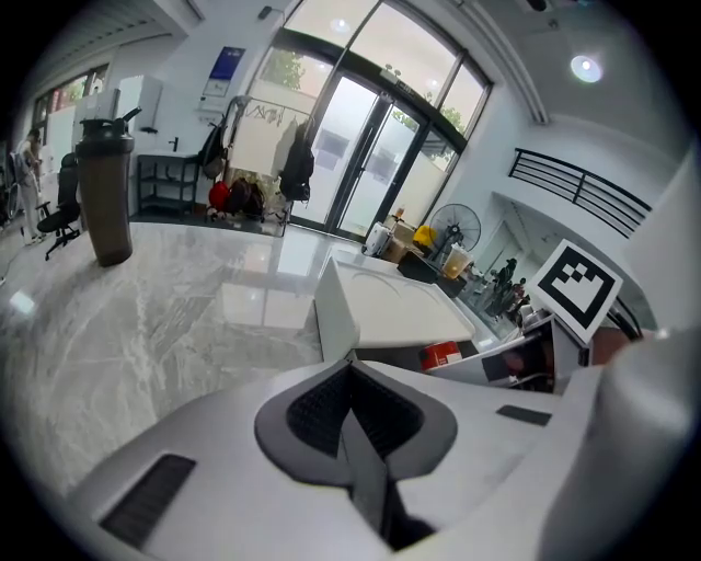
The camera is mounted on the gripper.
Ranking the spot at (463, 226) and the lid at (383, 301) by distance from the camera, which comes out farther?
the spot at (463, 226)
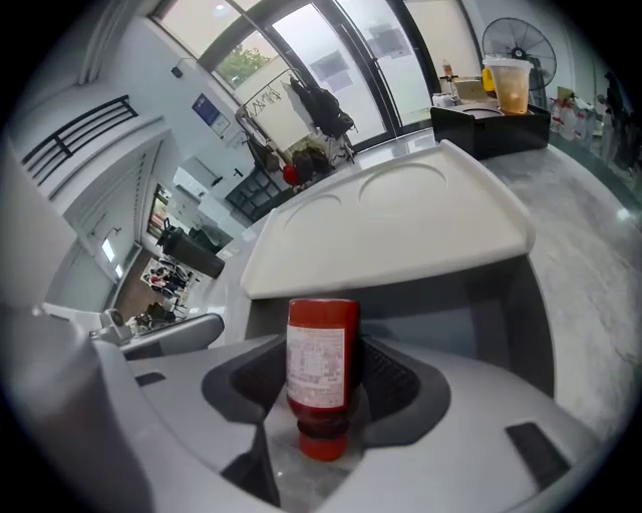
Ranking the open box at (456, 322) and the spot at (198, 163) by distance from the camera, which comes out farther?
the spot at (198, 163)
